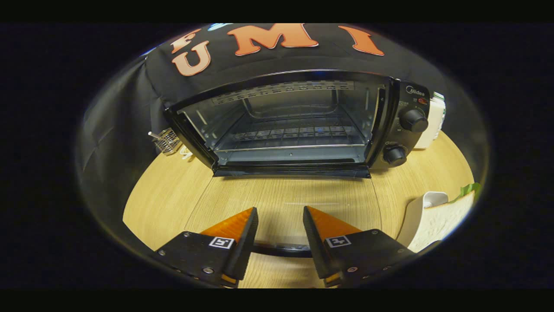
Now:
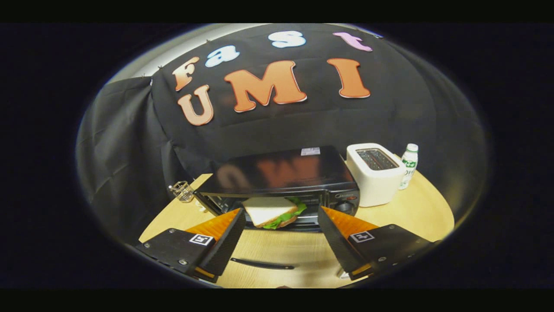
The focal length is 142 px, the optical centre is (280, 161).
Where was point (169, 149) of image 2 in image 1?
[159, 105]
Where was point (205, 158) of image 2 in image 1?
hidden
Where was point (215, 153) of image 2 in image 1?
hidden
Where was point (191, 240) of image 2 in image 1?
on the gripper
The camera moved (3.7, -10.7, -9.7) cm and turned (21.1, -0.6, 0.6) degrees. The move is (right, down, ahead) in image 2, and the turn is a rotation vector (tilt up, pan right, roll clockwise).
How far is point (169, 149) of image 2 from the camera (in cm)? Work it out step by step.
Same point in image 1: (159, 105)
Lens distortion: too large to triangulate
Estimated depth ≈ 91.9 cm
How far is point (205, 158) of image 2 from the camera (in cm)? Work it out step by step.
Same point in image 1: hidden, so can't triangulate
Estimated depth ≈ 98.6 cm
